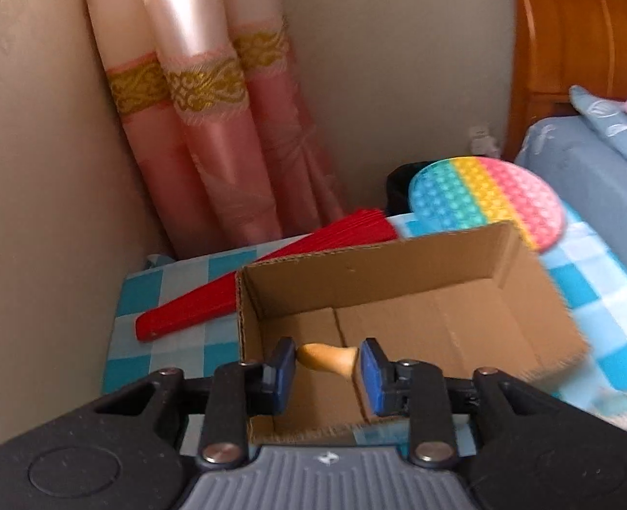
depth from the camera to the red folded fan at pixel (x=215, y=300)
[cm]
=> roughly 33.4 cm
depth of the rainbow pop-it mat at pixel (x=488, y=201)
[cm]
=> roughly 39.3 cm
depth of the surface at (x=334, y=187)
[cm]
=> roughly 104.3 cm
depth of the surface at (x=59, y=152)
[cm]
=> roughly 28.0 cm
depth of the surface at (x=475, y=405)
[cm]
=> roughly 8.8 cm
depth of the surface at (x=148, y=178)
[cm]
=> roughly 46.7 cm
